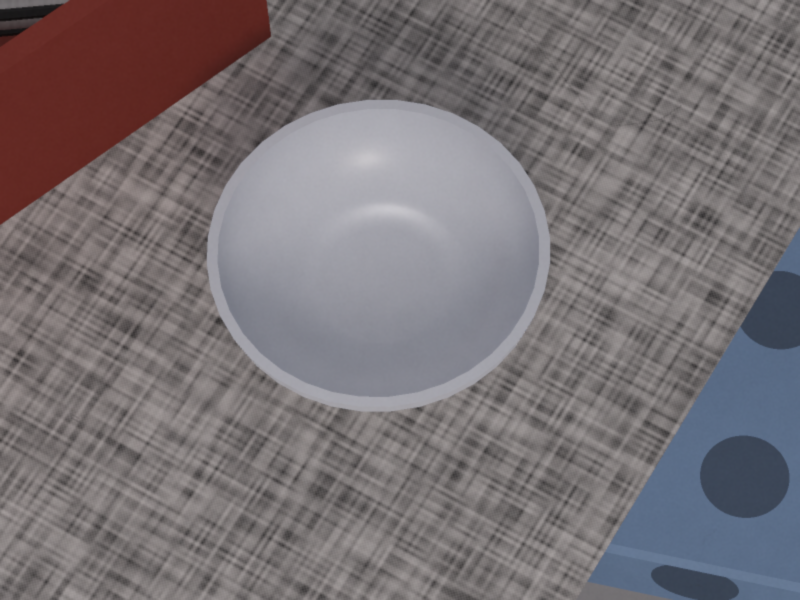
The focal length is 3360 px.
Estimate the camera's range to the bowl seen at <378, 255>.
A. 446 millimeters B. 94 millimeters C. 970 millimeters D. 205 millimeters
C
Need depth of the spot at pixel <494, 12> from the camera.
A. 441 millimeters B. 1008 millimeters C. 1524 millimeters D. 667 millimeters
B
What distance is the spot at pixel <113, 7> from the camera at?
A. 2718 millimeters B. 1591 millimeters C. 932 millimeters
C
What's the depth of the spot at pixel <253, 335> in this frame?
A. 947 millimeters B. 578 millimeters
A
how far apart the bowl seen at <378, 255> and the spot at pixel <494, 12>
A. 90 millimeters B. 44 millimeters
A
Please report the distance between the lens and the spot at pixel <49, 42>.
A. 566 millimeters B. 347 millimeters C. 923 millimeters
C
